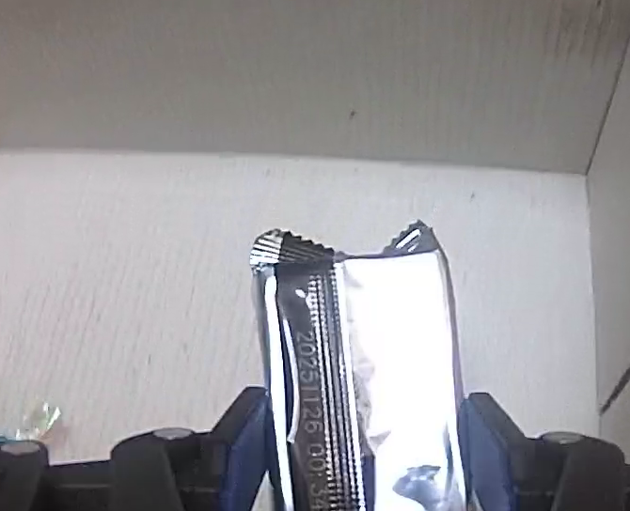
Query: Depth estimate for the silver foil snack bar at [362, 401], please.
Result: 13.6 centimetres.
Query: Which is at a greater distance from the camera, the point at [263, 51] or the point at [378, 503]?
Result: The point at [263, 51].
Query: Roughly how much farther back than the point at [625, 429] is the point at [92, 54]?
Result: 6.6 centimetres.
